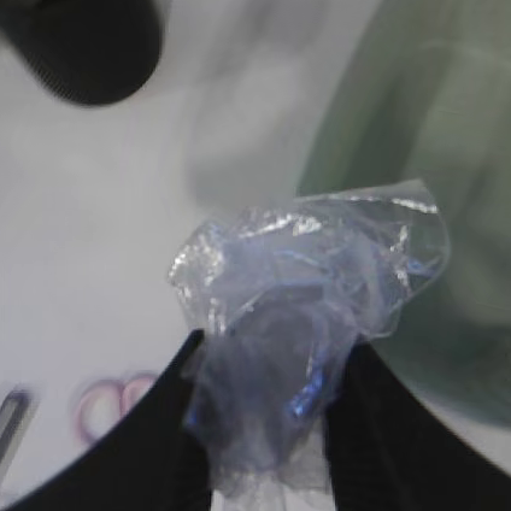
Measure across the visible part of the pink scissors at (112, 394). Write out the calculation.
True size ≈ 4.2 cm
Opposite edges: (76, 428), (137, 372)
Size in pixels = sqrt((137 - 76)^2 + (428 - 372)^2) = 83 px
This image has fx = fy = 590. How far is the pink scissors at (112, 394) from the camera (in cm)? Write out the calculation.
Depth = focal length * true size / size in pixels = 590 * 4.2 / 83 = 29.9 cm
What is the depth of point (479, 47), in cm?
33.8
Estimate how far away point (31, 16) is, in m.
0.264
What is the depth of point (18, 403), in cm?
31.1
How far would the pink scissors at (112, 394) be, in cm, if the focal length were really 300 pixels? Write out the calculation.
Depth = focal length * true size / size in pixels = 300 * 4.2 / 83 = 15.2 cm
